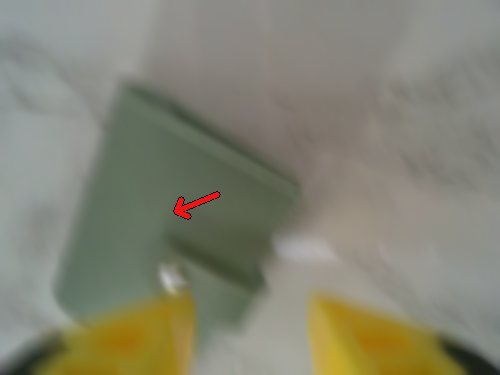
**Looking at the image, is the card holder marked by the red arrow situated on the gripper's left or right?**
left

